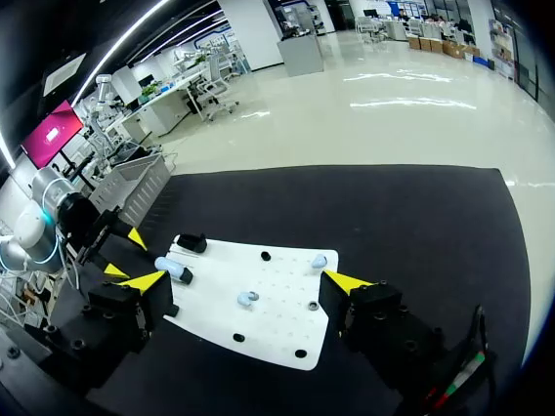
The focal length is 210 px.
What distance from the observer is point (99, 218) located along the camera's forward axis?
0.871ft

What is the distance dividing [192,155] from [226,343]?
2.504m

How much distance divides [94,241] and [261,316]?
0.309m

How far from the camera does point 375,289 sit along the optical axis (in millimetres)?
74

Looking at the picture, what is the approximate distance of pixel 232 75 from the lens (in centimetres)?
457.2

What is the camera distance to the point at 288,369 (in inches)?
7.41

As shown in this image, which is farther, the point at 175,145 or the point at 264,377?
the point at 175,145

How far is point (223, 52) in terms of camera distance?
3868 mm

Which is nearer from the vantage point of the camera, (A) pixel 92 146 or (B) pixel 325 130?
(B) pixel 325 130

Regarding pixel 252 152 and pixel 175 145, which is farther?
pixel 175 145

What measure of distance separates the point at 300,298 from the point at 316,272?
39mm

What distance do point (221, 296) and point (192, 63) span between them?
5439 mm

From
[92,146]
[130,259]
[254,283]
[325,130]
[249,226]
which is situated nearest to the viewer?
[254,283]

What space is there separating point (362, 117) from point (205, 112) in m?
2.688

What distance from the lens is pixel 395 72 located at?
8.098 ft

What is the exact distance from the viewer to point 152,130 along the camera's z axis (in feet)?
11.273

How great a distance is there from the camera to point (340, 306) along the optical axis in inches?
3.11

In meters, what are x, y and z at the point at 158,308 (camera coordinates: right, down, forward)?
(-0.055, 0.049, 0.078)

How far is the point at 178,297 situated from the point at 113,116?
11.072ft

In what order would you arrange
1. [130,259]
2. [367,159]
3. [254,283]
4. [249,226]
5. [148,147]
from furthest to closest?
[148,147], [367,159], [130,259], [249,226], [254,283]

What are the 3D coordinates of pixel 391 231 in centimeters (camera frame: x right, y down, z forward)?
(16.6, 3.5, 26.6)

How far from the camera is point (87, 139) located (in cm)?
212.3

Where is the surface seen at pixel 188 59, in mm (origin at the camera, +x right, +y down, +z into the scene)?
(-1980, -3519, 3579)
